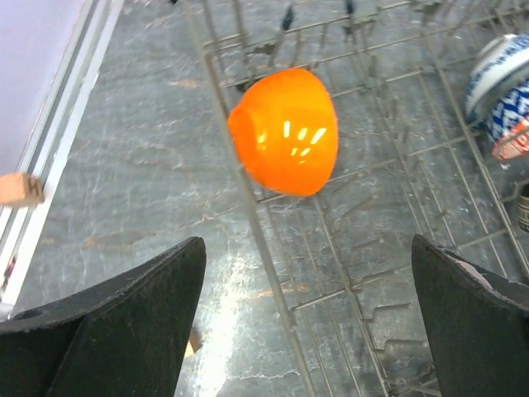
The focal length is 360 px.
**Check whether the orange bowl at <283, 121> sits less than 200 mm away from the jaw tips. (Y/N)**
Y

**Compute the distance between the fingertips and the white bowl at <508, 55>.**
296 mm

